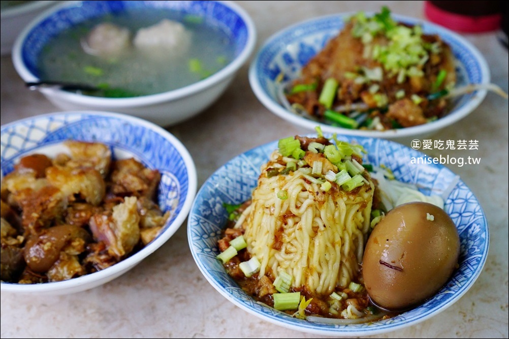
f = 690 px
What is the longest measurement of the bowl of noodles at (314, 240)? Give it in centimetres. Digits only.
15.3
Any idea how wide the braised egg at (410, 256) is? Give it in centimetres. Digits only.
4.3
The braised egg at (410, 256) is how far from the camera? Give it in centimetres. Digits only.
32.9
